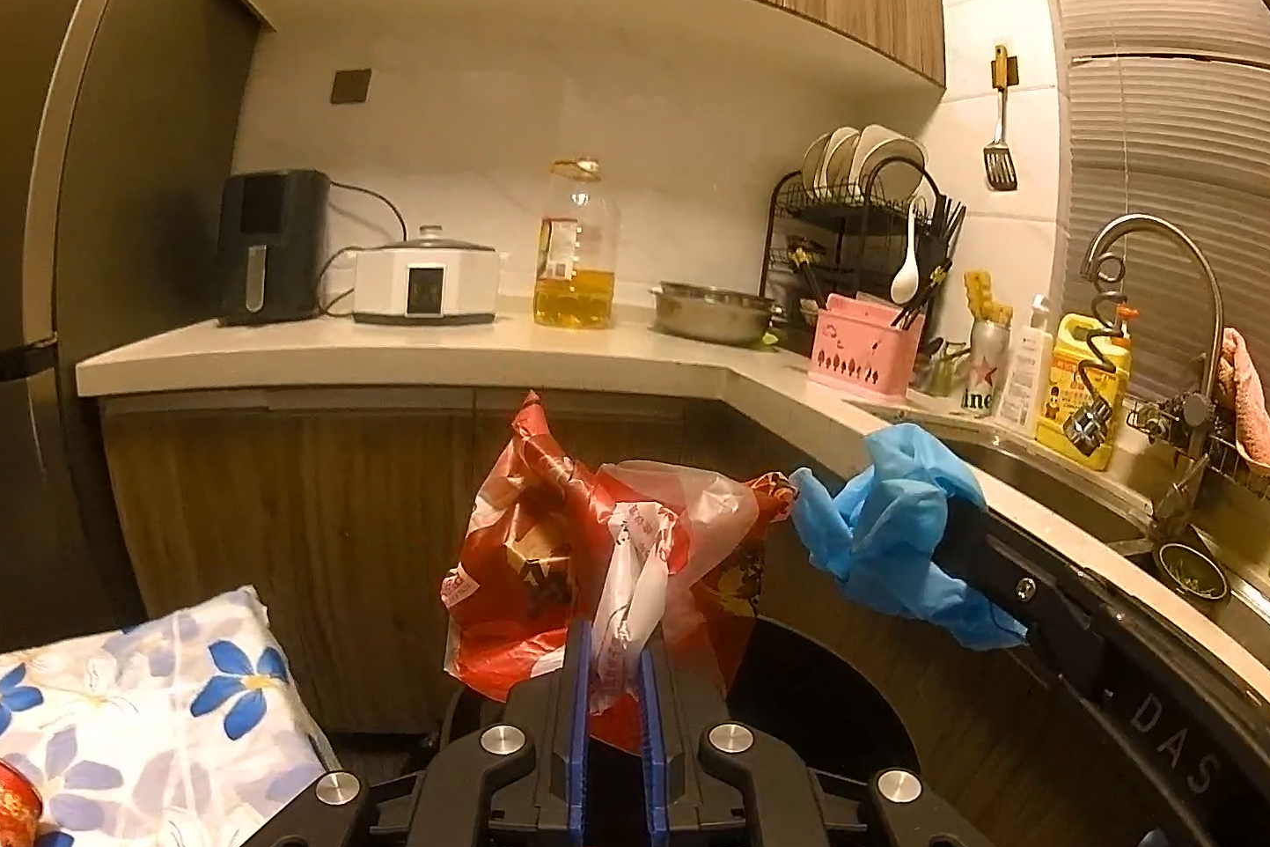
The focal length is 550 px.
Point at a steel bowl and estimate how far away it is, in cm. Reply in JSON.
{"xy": [712, 311], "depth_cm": 102.5}
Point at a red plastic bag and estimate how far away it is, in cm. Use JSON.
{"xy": [532, 562], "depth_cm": 12.7}
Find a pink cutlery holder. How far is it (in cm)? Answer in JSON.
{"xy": [866, 342], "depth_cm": 68.0}
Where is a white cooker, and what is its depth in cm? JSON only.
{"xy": [426, 280], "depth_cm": 80.5}
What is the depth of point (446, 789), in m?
0.065
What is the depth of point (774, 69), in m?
0.985
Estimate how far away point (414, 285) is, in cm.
80.1
